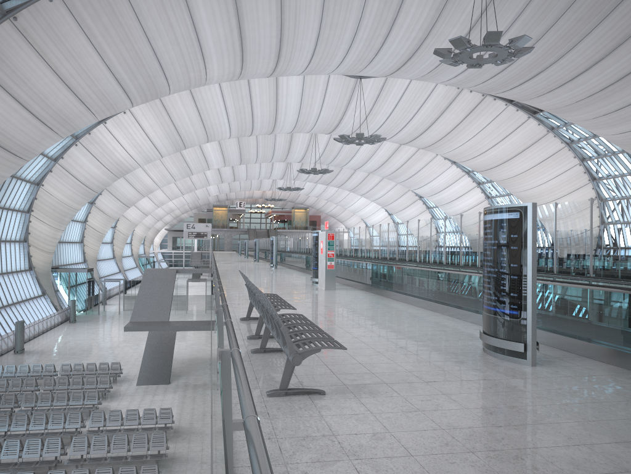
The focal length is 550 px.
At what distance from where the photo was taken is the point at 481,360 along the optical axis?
21.5 feet

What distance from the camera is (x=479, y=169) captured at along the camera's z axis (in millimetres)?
53543

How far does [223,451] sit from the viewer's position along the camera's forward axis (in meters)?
0.79

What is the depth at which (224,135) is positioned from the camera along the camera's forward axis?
47668 mm

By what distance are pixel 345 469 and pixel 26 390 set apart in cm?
2242

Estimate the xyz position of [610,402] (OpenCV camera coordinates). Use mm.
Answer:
(2604, 1461, 4827)

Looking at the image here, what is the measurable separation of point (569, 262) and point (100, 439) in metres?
13.2

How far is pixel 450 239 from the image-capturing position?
14530 millimetres

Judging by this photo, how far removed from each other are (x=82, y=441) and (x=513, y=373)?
44.6 feet

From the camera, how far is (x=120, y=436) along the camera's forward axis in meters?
15.8

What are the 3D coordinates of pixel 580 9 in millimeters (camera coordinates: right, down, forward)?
(12969, -11101, 26715)

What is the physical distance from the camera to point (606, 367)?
626 centimetres

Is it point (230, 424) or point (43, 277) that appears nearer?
point (230, 424)

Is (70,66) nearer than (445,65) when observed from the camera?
Yes

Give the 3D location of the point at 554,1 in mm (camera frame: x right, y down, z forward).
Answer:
(11513, -11334, 26347)

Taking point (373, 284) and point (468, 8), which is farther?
point (468, 8)

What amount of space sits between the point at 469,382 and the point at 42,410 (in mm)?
18536

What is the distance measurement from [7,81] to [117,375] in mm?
13631

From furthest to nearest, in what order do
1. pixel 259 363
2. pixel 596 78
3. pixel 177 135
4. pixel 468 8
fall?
pixel 177 135 → pixel 596 78 → pixel 468 8 → pixel 259 363

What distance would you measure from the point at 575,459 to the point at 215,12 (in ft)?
81.4

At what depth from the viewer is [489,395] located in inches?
198

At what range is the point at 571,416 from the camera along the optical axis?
14.5 feet

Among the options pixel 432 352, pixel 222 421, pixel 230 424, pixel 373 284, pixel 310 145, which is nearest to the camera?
pixel 222 421
